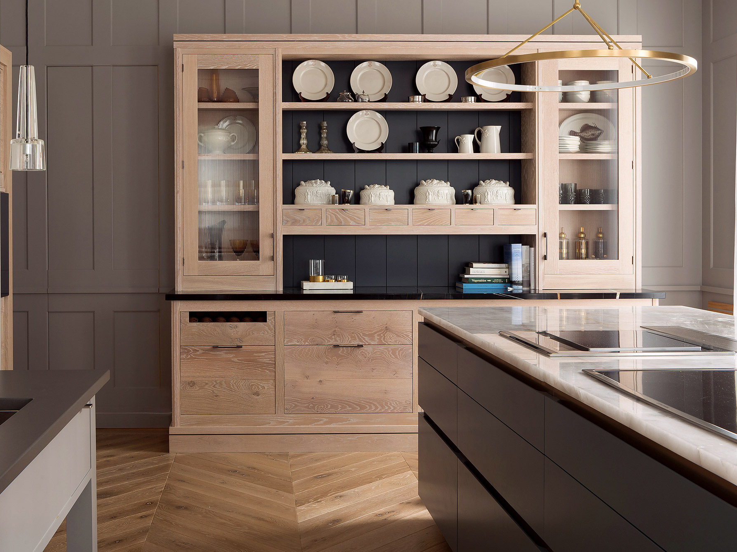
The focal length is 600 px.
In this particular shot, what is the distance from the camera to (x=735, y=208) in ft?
11.6

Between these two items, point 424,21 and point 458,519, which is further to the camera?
point 424,21

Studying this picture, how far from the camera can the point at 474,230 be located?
11.6 ft

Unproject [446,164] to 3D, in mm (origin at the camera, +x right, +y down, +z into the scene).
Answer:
(499, -713, 3830)

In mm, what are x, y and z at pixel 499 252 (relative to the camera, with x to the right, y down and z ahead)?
(853, -152, 3910)

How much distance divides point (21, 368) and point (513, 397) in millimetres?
3404

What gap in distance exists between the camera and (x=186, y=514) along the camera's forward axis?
256 centimetres

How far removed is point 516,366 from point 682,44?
11.2ft

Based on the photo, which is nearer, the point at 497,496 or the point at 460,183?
the point at 497,496

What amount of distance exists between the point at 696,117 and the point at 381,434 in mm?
2864

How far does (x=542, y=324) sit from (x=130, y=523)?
1852 millimetres

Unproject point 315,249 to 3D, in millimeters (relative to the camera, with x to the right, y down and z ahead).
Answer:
(-338, -169, 3823)

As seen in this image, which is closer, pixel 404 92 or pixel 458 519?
pixel 458 519

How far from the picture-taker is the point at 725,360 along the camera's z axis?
1393 mm

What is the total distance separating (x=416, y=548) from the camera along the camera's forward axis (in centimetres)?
230

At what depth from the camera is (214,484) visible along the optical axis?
9.46 feet

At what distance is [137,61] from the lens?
3670 mm

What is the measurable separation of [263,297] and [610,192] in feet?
6.95

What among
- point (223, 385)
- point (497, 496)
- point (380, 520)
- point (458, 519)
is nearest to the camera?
point (497, 496)

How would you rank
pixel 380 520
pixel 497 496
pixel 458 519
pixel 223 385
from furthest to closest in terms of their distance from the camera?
pixel 223 385 > pixel 380 520 > pixel 458 519 > pixel 497 496

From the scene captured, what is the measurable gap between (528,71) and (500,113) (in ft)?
0.99

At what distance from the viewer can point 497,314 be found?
2.26 meters

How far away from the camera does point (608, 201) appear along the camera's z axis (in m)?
3.58
